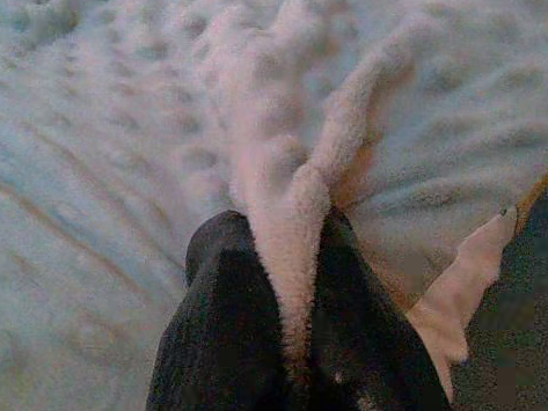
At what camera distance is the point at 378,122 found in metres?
0.110

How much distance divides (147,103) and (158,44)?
1.26 inches

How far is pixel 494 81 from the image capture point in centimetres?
12.3

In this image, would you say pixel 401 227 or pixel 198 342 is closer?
pixel 198 342

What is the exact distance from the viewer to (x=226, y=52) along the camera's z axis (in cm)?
12.8

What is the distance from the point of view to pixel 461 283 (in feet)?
0.345

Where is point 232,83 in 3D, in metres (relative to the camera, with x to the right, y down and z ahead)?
(-0.010, -0.030, 0.114)

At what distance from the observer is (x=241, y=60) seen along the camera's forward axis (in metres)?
0.118

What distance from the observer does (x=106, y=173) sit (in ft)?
0.342

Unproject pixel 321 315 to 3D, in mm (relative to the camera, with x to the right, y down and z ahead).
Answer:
(6, 15, 64)

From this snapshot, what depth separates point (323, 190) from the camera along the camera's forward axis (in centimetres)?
8.2

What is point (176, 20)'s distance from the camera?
15.5 centimetres

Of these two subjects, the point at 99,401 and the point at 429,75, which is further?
the point at 429,75

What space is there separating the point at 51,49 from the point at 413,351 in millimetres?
142

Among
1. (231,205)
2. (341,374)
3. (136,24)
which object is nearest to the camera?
(341,374)

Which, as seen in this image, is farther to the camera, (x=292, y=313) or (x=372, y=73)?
(x=372, y=73)

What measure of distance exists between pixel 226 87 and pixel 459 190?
0.060 m

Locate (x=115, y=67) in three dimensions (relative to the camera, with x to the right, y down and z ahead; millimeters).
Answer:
(-49, -43, 139)

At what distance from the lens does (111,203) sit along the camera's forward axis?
0.100 metres

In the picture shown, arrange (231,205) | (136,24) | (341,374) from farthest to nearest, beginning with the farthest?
(136,24), (231,205), (341,374)

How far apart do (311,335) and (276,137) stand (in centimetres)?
4.5

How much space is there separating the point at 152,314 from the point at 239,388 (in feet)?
0.125
